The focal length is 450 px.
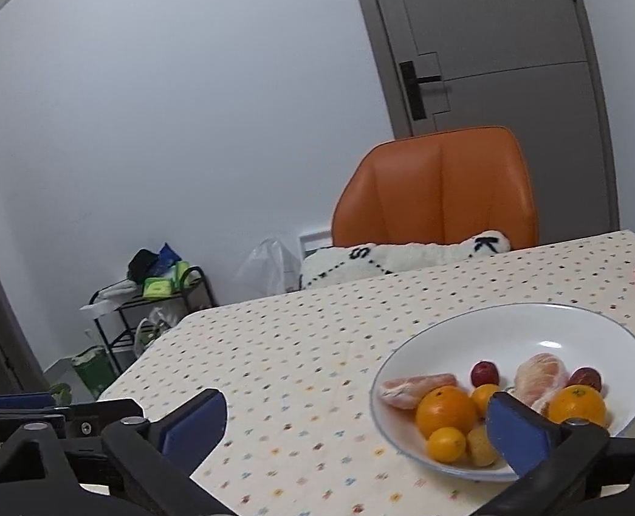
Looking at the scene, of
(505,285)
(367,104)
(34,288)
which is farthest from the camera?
(34,288)

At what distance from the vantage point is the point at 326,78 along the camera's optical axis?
5.719 ft

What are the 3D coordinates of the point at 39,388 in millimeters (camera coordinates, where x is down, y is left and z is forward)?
(798, 1817, 2457)

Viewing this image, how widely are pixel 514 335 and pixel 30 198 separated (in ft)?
8.798

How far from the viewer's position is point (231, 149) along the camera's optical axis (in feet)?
6.318

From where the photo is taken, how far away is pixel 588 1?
51.87 inches

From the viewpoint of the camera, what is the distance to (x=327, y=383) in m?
0.428

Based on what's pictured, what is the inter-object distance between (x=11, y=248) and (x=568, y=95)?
3.119 metres

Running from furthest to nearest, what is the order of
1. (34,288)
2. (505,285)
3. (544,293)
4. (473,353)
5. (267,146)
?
(34,288) > (267,146) > (505,285) > (544,293) > (473,353)

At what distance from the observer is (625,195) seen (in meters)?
1.481

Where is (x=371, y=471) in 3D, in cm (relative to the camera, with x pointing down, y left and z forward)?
(15.1, -3.7, 29.6)

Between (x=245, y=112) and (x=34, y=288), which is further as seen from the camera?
(x=34, y=288)

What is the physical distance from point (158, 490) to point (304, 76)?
1865 mm

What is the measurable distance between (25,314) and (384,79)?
2556 millimetres

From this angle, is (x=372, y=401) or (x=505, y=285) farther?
(x=505, y=285)

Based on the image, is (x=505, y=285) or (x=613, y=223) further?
(x=613, y=223)

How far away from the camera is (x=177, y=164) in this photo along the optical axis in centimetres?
200.0

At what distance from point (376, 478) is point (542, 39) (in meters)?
1.772

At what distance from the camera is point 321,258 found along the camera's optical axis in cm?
100.7

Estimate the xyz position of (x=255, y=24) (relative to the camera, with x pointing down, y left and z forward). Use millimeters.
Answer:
(-984, 274, 1723)

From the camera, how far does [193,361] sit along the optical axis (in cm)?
55.9

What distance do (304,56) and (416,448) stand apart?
174.4 cm

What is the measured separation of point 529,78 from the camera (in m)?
1.542
